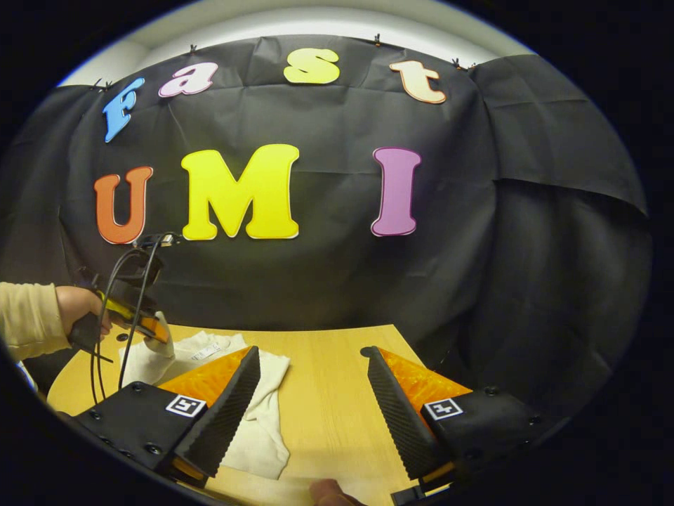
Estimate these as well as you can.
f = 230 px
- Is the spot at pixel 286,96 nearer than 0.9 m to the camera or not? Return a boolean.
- true
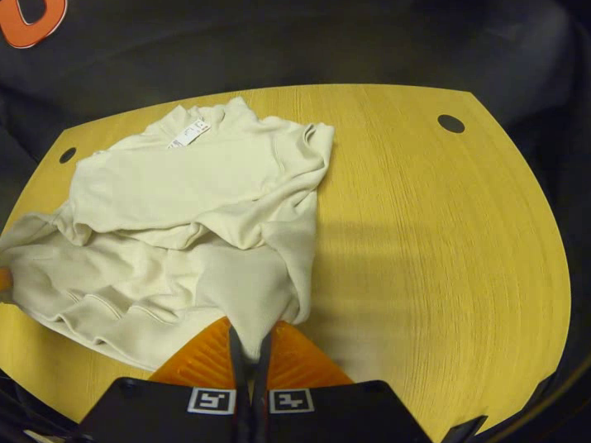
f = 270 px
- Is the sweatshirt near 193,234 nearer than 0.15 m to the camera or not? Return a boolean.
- false
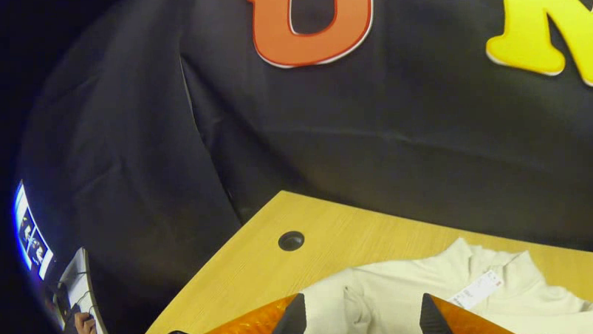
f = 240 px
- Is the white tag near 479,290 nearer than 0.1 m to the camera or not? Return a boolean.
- false
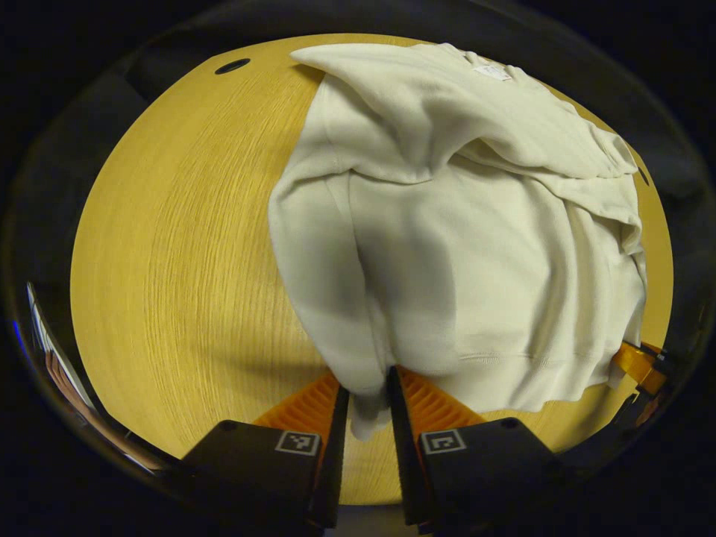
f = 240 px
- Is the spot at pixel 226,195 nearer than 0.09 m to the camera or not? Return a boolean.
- false
